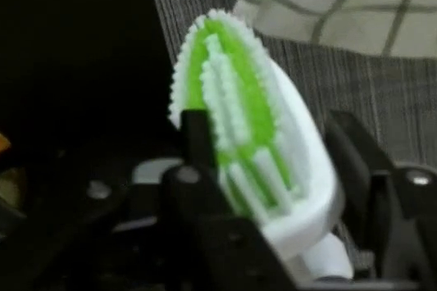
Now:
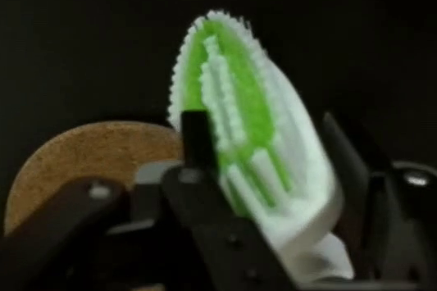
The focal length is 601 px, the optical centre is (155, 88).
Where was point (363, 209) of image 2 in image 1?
on the gripper
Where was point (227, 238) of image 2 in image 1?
on the gripper
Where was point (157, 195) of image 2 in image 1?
on the gripper
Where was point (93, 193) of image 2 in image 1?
on the gripper
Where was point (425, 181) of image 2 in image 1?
on the gripper
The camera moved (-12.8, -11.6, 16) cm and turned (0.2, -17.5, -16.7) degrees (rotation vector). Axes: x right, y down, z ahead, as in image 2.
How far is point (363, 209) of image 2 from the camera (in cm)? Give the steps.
In image 1: it moves with the camera, so can't triangulate
Depth by eye ~ 14.3 cm
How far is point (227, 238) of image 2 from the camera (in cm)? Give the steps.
In image 1: it moves with the camera, so can't triangulate
Depth by eye ~ 9.8 cm
